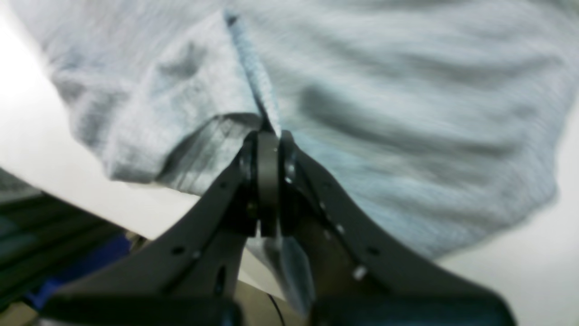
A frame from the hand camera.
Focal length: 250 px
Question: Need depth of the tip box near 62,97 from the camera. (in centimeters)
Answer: no tip box in view

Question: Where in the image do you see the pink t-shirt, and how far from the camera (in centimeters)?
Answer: can't see any pink t-shirt

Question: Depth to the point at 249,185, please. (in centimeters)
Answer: 9.4 cm

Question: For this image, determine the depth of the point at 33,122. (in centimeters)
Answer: 14.5 cm

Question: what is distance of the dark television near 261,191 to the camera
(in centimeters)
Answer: not found

